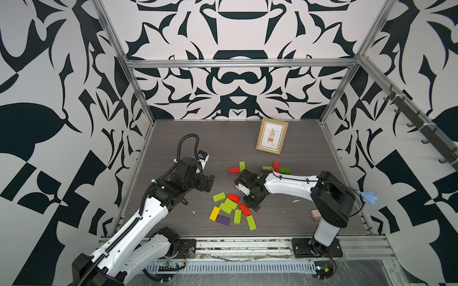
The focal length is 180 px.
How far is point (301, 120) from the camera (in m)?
1.260
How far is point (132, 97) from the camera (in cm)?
104.8
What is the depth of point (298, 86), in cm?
107.6
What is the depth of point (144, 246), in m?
0.573
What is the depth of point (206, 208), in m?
0.864
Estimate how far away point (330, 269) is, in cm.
71.6
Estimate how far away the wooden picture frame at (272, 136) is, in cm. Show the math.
Real size ≈ 18.8 cm
Edges: (268, 151), (275, 120)
Apparent size = √((275 - 268)² + (151 - 120)²) = 32 px
Depth = focal length × real size / apparent size = 180 × 18.8 / 32 = 105.8 cm
